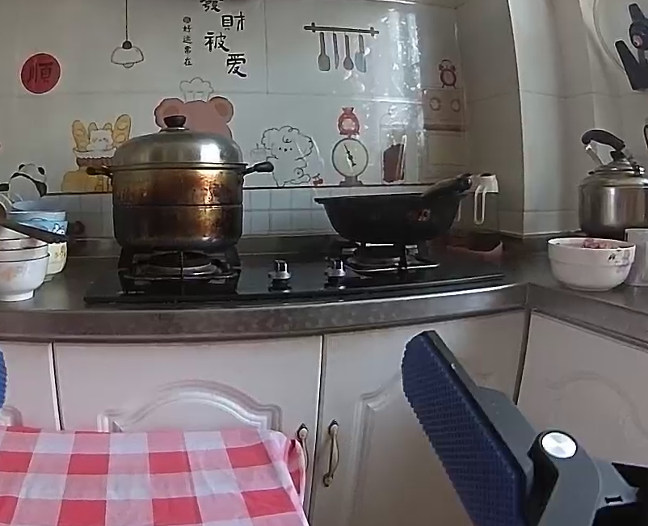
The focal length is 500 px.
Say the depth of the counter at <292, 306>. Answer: Its depth is about 72 cm.
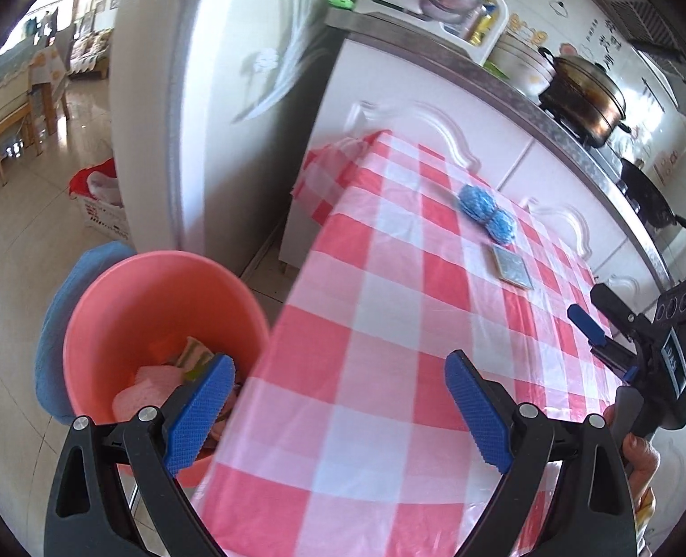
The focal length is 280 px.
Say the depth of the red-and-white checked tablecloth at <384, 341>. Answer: Its depth is about 19 cm.
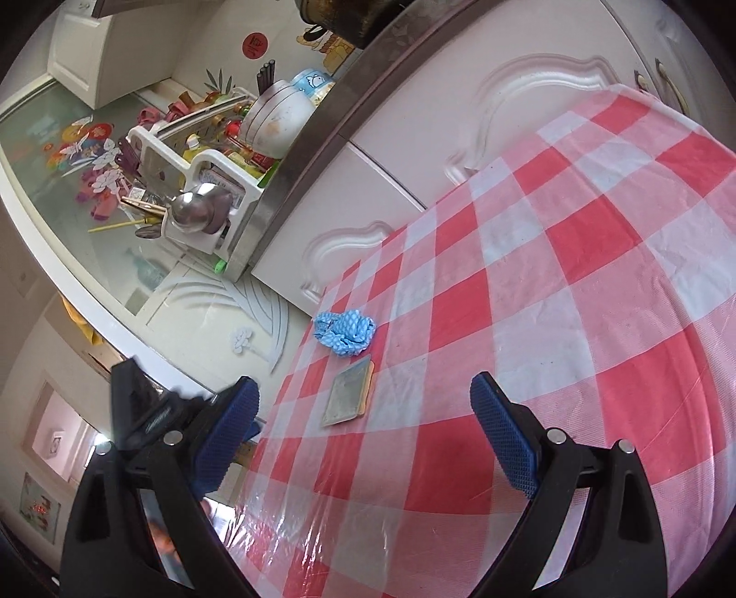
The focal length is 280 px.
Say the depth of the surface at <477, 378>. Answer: Its depth is about 11 cm.
